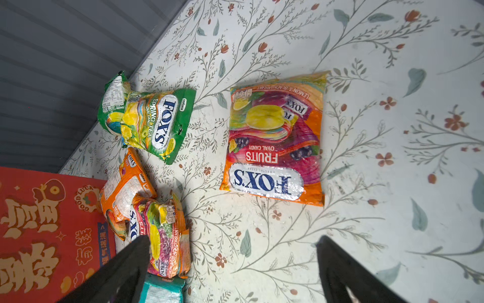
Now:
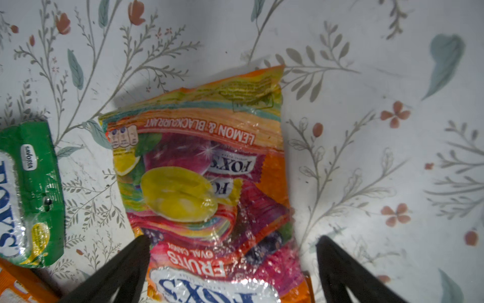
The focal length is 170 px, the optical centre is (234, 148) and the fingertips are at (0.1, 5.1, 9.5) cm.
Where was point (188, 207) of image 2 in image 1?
[269, 122]
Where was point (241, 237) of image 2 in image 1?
[290, 143]
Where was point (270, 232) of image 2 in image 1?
[306, 146]
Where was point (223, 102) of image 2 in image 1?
[298, 80]
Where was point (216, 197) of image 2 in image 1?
[284, 118]
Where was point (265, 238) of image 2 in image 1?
[303, 147]
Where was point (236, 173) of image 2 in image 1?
[296, 111]
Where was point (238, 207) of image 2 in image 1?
[293, 127]
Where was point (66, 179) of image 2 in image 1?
[192, 121]
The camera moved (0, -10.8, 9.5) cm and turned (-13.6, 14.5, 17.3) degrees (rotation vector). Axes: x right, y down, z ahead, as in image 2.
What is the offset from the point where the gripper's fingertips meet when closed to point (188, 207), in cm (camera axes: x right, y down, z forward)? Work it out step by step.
In image 1: (269, 122)
Lens distortion: small
Corrected for the turn = (269, 122) rotated by (13.6, -14.5, -17.3) degrees = (211, 76)
Parallax in y = 76 - 207 = -131 px
Pixels from centre = 76 - 148 = -72 px
Depth = (focal length * move down - pixels from centre * move ahead) / parallax = (170 * (-10.8) - (-72) * 9.5) / (-131) = (-1836 - (-684)) / (-131) = -1152 / (-131) = 8.8 cm
Right of the camera: about -2.4 cm
Down from the camera: about 2.9 cm
Offset = (right, down, depth) - fingertips = (-2.4, 2.9, 8.8) - (0.1, 5.1, 9.5) = (-2.5, -2.2, -0.7) cm
Would the fingertips close on that exact spot? no
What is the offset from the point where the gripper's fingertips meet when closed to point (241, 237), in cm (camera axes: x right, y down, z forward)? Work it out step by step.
In image 1: (290, 143)
Lens distortion: small
Corrected for the turn = (290, 143) rotated by (13.6, -14.5, -17.3) degrees = (237, 93)
Parallax in y = 93 - 237 = -144 px
Pixels from centre = 93 - 148 = -55 px
Depth = (focal length * move down - pixels from centre * move ahead) / parallax = (170 * (-10.8) - (-55) * 9.5) / (-144) = (-1836 - (-522.5)) / (-144) = -1313.5 / (-144) = 9.1 cm
Right of the camera: about 0.4 cm
Down from the camera: about 4.5 cm
Offset = (right, down, depth) - fingertips = (0.4, 4.5, 9.1) - (0.1, 5.1, 9.5) = (0.3, -0.6, -0.4) cm
Would the fingertips close on that exact spot? yes
